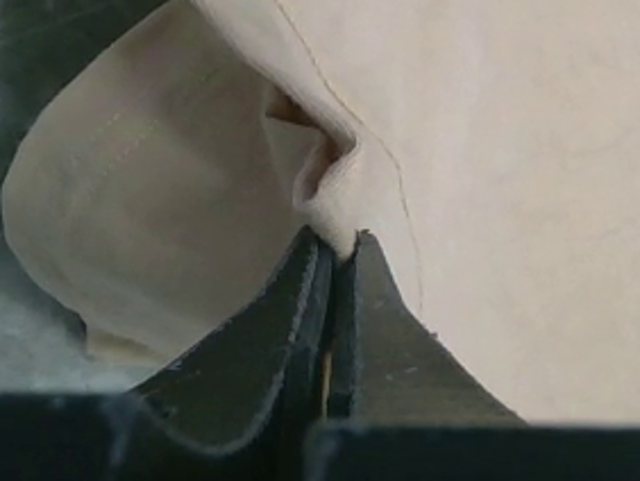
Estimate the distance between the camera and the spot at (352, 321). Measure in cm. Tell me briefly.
10.3 centimeters or so.
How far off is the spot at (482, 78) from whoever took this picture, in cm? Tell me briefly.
Looks like 36.0 centimeters.
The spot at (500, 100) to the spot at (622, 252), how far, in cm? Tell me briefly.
Estimated: 14.1 centimeters.
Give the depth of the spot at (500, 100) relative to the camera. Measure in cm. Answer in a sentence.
I'd say 37.1 centimeters.
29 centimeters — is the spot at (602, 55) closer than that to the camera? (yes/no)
no
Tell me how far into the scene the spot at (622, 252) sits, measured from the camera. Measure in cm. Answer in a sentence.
I'd say 46.4 centimeters.
